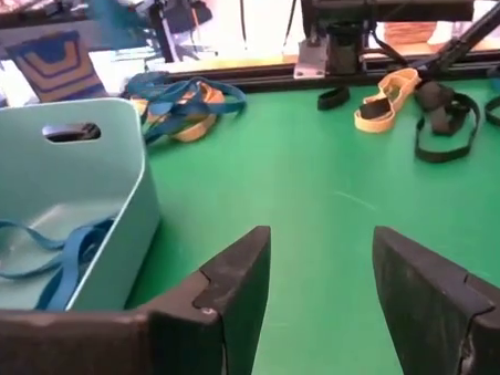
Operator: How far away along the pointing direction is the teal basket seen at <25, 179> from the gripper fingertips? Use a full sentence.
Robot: The forward offset of the teal basket seen at <25, 179> from the gripper's fingertips along the gripper's axis is 24.5 cm.
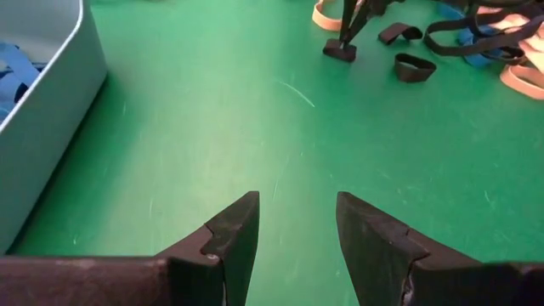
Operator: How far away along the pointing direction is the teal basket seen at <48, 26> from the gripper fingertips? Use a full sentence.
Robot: The forward offset of the teal basket seen at <48, 26> from the gripper's fingertips along the gripper's axis is 20.4 cm.
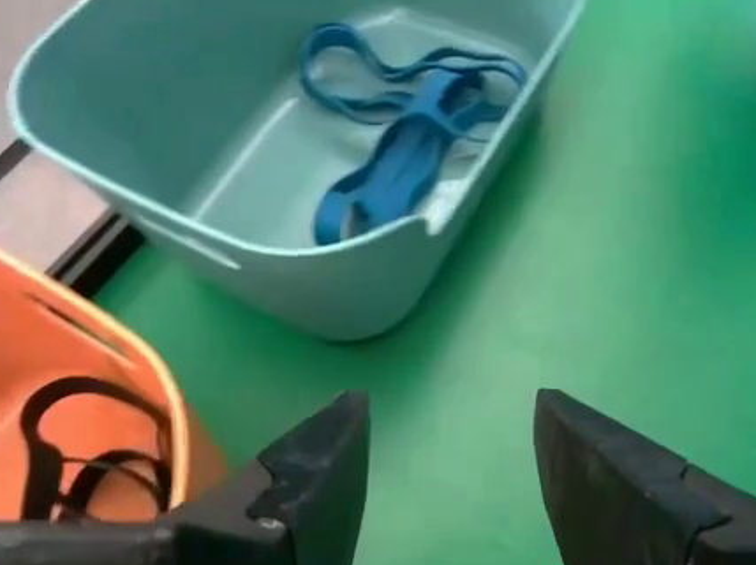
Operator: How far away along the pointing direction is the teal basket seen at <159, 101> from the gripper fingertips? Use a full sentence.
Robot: The forward offset of the teal basket seen at <159, 101> from the gripper's fingertips along the gripper's axis is 21.8 cm.
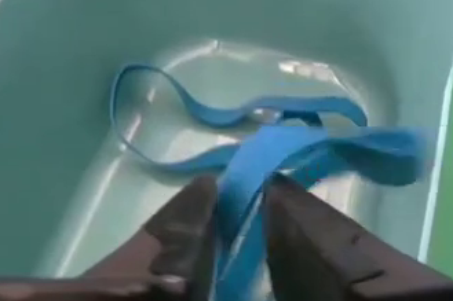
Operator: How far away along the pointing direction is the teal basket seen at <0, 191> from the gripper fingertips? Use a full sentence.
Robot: The forward offset of the teal basket seen at <0, 191> from the gripper's fingertips along the gripper's axis is 8.1 cm.
